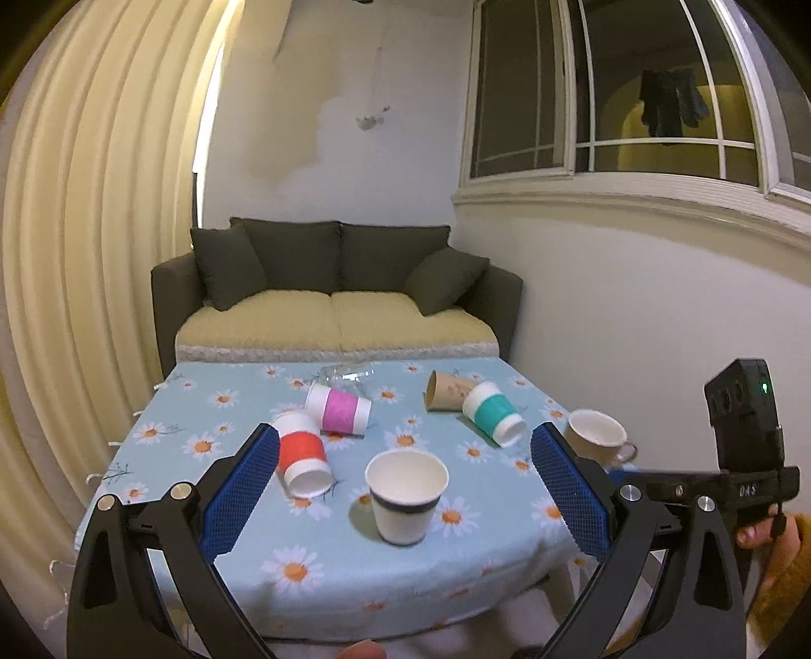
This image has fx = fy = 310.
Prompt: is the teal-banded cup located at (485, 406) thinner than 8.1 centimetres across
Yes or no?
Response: Yes.

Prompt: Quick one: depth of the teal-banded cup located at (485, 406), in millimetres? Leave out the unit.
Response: 463

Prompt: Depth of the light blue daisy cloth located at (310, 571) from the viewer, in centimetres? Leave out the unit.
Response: 22.9

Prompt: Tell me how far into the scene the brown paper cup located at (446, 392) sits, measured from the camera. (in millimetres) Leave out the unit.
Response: 511

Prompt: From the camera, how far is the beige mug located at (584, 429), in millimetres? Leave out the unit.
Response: 405

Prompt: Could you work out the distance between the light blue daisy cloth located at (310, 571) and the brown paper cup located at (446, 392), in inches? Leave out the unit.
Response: 13.7

